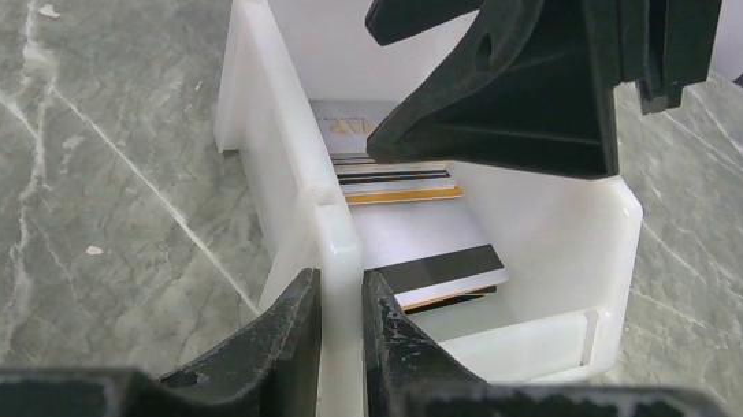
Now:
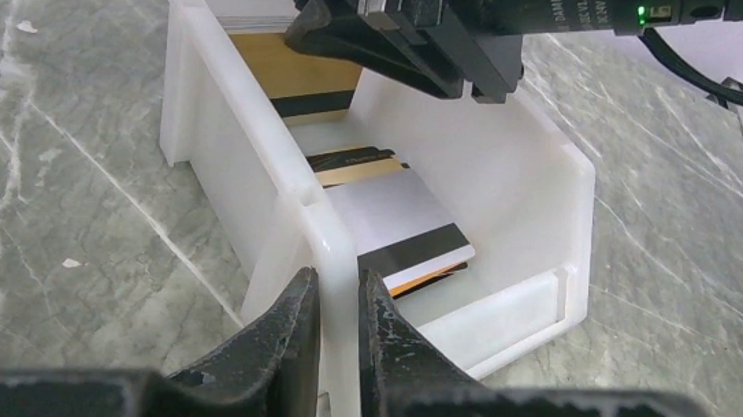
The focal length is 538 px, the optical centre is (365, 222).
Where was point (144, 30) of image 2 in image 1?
[164, 14]
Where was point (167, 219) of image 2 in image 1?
[186, 207]
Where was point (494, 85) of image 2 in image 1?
moved
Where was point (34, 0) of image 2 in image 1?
out of view
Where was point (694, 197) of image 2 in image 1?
[715, 187]
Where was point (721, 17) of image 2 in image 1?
moved
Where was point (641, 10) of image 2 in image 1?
moved
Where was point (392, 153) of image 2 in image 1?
moved
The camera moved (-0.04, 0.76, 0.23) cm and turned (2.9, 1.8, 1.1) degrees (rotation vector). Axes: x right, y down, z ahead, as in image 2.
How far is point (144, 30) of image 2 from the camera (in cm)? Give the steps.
In image 1: (164, 14)
Lens distortion: small
Corrected for the turn = (164, 14) rotated by (-2.9, -1.8, -1.1) degrees = (145, 46)
Parallax in y = 46 - 30 = 16 px
Pixels from centre = 46 - 222 = -176 px
Depth = (focal length * move down - pixels from centre * move ahead) / parallax = (538 * 0.76 - (-176) * 0.23) / 16 = (408.88 - (-40.48)) / 16 = 449.36 / 16 = 28.1 cm
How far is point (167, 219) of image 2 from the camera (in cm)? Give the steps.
In image 1: (186, 207)
Lens distortion: small
Corrected for the turn = (186, 207) rotated by (-2.9, -1.8, -1.1) degrees = (167, 238)
Parallax in y = 238 - 219 = 19 px
Pixels from centre = 238 - 222 = 16 px
Depth = (focal length * move down - pixels from centre * move ahead) / parallax = (538 * 0.76 - 16 * 0.23) / 19 = (408.88 - 3.68) / 19 = 405.2 / 19 = 21.3 cm
